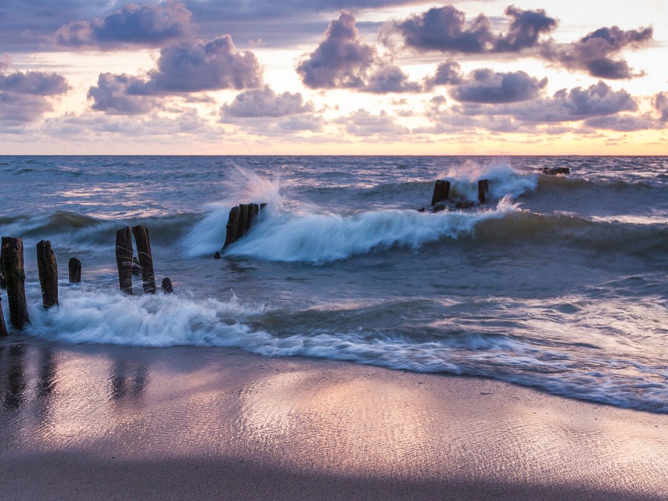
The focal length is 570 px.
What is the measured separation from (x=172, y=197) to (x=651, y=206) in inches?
785

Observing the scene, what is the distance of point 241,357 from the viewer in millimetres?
5359

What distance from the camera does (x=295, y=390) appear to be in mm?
4391

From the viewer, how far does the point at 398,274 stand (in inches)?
416

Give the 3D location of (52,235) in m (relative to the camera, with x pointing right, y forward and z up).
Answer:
(-8.16, 16.54, 0.45)

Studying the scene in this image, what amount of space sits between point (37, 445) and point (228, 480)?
1272mm

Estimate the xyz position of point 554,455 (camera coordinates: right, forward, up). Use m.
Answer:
(1.26, 3.29, -1.17)

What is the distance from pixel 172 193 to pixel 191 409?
26089mm

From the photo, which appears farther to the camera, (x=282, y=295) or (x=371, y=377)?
(x=282, y=295)

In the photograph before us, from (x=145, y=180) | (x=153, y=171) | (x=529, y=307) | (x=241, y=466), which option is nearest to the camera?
(x=241, y=466)

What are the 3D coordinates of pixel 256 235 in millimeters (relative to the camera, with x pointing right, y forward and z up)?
(-1843, 13693, 367)

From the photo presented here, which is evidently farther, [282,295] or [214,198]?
[214,198]

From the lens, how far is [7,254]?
6.14 meters

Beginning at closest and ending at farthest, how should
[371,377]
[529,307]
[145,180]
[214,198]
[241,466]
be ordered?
[241,466] < [371,377] < [529,307] < [214,198] < [145,180]

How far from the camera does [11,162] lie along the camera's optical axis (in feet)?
246

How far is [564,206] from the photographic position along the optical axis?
20357 millimetres

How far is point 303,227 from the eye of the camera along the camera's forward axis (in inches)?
528

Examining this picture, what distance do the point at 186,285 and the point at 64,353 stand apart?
12.4 ft

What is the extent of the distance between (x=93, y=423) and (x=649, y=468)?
11.0 ft

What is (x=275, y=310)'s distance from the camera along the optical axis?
23.0 ft

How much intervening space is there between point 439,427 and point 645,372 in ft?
7.15

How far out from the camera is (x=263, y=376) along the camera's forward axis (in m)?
4.77

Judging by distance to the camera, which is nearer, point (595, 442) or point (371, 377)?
point (595, 442)
